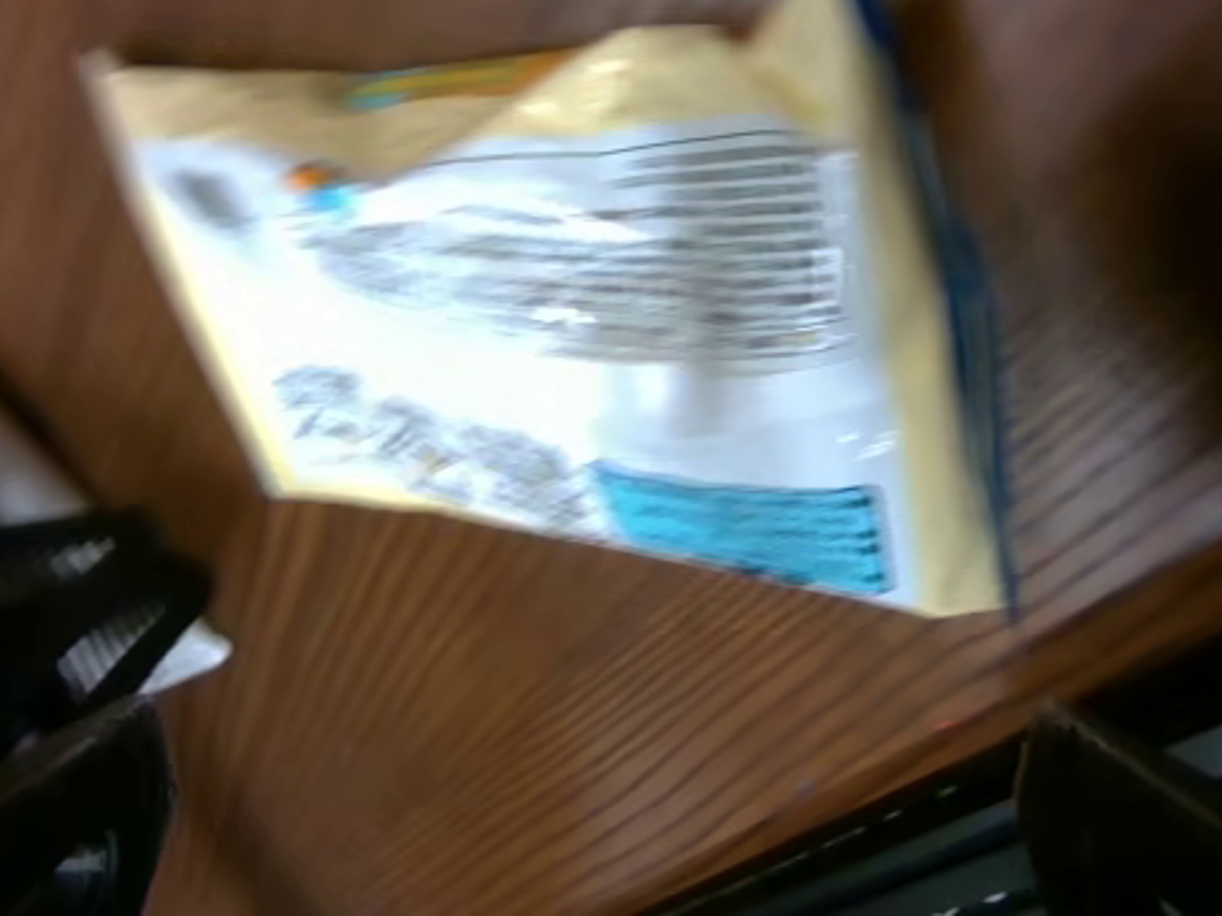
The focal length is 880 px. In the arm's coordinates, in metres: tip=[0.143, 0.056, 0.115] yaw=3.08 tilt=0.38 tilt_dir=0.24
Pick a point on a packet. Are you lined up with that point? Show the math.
Packet: pixel (554, 277)
Going straight down, the gripper lands at: (758, 387)
Gap right in the picture ≈ -0.041 m
Gap up in the picture ≈ 0.016 m
Picture right, in the arm's axes = (cos(yaw), sin(yaw)) = (cos(3.08), sin(3.08)) = (-0.998, 0.062)
Picture up, in the arm's axes = (-sin(yaw), cos(yaw)) = (-0.062, -0.998)
Move = gap right * picture right + gap up * picture up = -0.041 * (-0.998, 0.062) + 0.016 * (-0.062, -0.998) = (0.040, -0.019) m
Goal = tip + move = (0.143, 0.056) + (0.040, -0.019) = (0.183, 0.037) m
Length of the move = sqrt(0.040^2 + (-0.019)^2) = 0.044 m
Lined up (within 0.02 m)? 0.044 >= 0.02, so no
